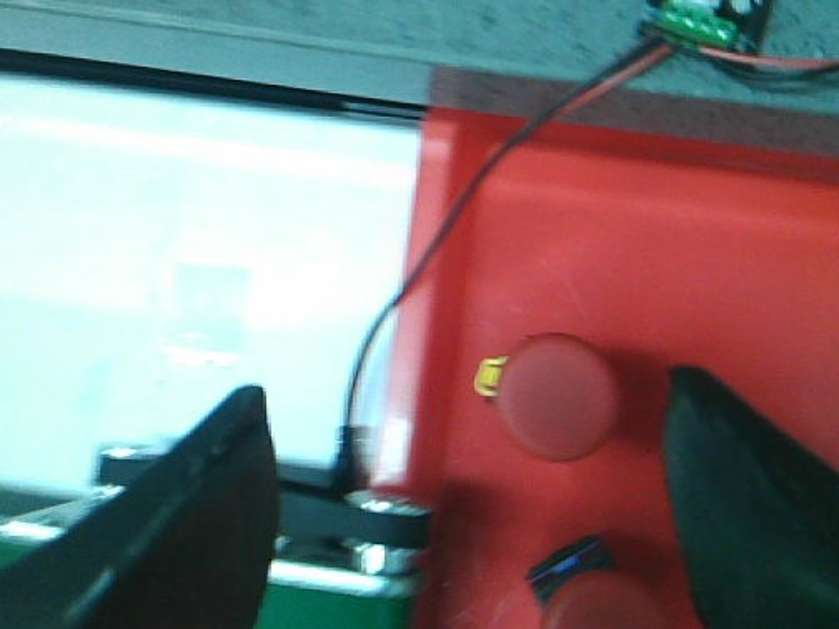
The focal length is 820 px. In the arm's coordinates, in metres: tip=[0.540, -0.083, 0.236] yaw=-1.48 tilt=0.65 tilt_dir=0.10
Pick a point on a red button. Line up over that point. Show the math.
Red button: pixel (558, 395)
Spot straight below the gripper: (485, 455)
Offset right in the image ≈ 0.022 m
Offset up in the image ≈ 0.016 m
Image right, in the arm's axes = (cos(yaw), sin(yaw)) = (cos(-1.48), sin(-1.48)) = (0.091, -0.996)
Image up, in the arm's axes = (-sin(yaw), cos(yaw)) = (0.996, 0.091)
Move = offset right × image right + offset up × image up = 0.022 × (0.091, -0.996) + 0.016 × (0.996, 0.091) = (0.018, -0.020) m
Target = tip + move = (0.540, -0.083) + (0.018, -0.020) = (0.558, -0.103) m
Distance to move = √(0.018² + (-0.020)²) = 0.027 m
Lined up to begin with (within 0.02 m)? 0.027 ≥ 0.02, so no
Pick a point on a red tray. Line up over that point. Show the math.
Red tray: pixel (734, 288)
Spot straight below the gripper: (485, 455)
Offset right in the image ≈ 0.099 m
Offset up in the image ≈ 0.061 m
Image right, in the arm's axes = (cos(yaw), sin(yaw)) = (cos(-1.48), sin(-1.48)) = (0.091, -0.996)
Image up, in the arm's axes = (-sin(yaw), cos(yaw)) = (0.996, 0.091)
Move = offset right × image right + offset up × image up = 0.099 × (0.091, -0.996) + 0.061 × (0.996, 0.091) = (0.070, -0.093) m
Target = tip + move = (0.540, -0.083) + (0.070, -0.093) = (0.610, -0.176) m
Distance to move = √(0.070² + (-0.093)²) = 0.116 m
Lined up to begin with (within 0.02 m)? 0.116 ≥ 0.02, so no
